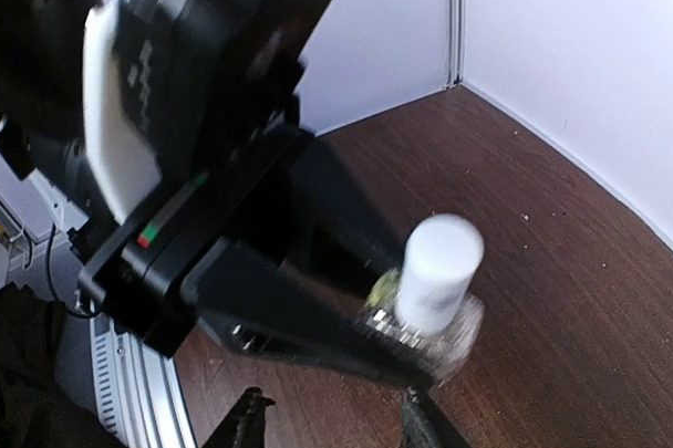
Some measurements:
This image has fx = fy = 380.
**Question:** The white cap at <446, 247> is on the left or the right of the end effector?
**Answer:** right

**Question:** is the small bottle at <422, 306> left of the jaws
**Answer:** no

